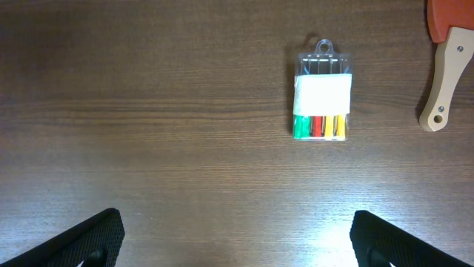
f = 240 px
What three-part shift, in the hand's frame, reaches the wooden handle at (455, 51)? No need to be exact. For the jaws to reach the wooden handle at (455, 51), they need to travel 274 mm right, 40 mm up and 244 mm forward.
